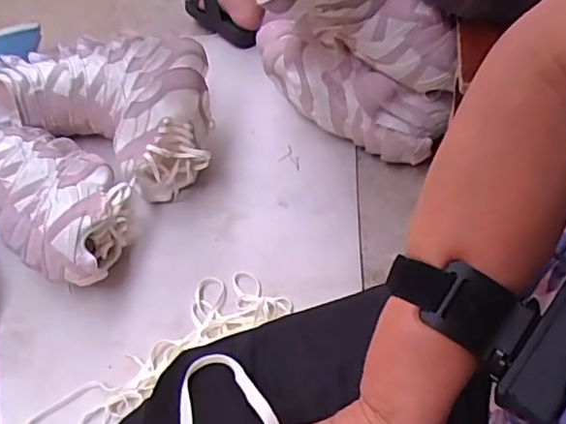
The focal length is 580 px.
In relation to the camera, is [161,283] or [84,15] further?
[84,15]

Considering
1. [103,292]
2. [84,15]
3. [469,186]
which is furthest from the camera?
[84,15]

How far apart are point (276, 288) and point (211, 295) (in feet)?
0.319

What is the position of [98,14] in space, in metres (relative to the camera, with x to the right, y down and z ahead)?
(-0.381, -0.409, 1.194)

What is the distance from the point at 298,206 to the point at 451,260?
67.7 centimetres

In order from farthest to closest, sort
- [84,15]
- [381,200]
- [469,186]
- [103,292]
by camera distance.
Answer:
1. [84,15]
2. [381,200]
3. [103,292]
4. [469,186]

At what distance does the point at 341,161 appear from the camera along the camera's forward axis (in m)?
0.999

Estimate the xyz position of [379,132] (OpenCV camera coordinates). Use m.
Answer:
(0.155, -0.128, 0.933)

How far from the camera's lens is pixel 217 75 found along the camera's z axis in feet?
3.571

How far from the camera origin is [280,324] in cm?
47.3

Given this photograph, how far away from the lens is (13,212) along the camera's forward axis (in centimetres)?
83.6

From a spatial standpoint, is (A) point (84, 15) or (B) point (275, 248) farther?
(A) point (84, 15)

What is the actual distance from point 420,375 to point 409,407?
0.64 inches

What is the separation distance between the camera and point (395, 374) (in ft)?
0.938

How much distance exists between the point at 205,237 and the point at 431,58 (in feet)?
1.433

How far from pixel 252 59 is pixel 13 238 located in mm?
552

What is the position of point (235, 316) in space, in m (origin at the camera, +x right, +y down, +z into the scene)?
(-0.069, 0.149, 0.831)

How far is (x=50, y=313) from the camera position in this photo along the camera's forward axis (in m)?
0.857

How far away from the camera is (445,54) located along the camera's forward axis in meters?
0.851

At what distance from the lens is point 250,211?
94.9 cm

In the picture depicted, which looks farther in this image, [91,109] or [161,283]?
[91,109]

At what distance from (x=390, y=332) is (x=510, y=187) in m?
0.093

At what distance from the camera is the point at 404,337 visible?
11.34 inches
